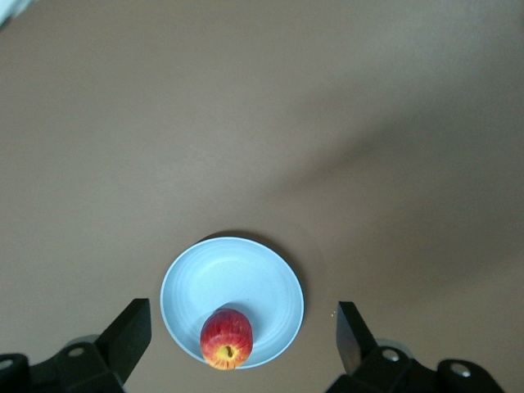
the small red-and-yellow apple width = 7 centimeters
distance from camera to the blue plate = 45 centimeters
